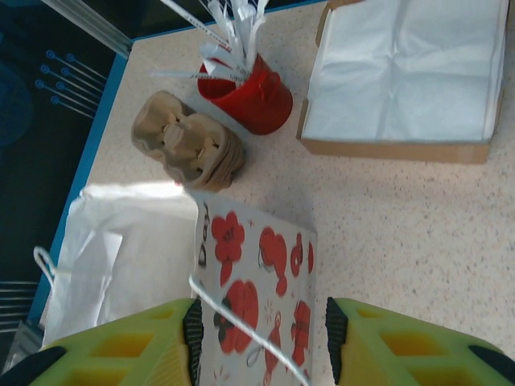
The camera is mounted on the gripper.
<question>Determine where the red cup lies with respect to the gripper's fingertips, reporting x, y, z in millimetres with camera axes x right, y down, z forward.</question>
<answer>(1, -161, 341)</answer>
